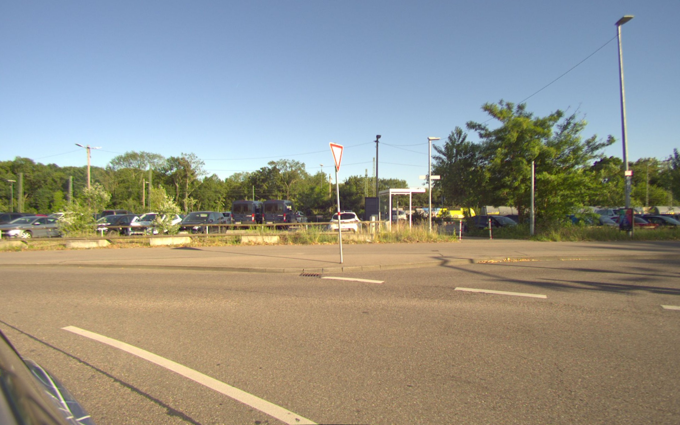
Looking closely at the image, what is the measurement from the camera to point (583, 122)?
621 inches

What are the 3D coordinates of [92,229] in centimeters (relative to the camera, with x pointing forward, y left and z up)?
(1867, 1278, -92)

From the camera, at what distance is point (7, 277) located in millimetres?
9576

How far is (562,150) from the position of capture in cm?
1693

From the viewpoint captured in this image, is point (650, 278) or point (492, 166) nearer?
point (650, 278)

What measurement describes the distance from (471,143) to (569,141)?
4.43 m

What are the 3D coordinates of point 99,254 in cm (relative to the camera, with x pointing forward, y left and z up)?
(1376, 916, -165)

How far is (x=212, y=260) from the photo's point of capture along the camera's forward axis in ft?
37.1

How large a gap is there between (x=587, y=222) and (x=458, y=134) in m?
7.92

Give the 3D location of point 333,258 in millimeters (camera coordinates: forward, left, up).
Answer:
(10912, 48, -1424)

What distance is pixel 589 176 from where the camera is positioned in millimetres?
16514

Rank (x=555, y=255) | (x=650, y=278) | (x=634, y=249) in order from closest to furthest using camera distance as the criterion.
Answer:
(x=650, y=278), (x=555, y=255), (x=634, y=249)

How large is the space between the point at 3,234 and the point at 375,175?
27349 mm

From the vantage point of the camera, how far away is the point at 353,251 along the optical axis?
1256cm

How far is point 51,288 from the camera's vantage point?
7.62m

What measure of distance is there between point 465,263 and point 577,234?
7.71 metres

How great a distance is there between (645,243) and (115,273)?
17.7 m

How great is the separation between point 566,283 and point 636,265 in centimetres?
355

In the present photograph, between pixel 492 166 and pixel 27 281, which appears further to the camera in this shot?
pixel 492 166

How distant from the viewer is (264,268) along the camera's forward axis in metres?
9.51

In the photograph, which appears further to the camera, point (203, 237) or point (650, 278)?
point (203, 237)

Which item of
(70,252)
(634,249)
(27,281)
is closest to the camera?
(27,281)

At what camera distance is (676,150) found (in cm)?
2402
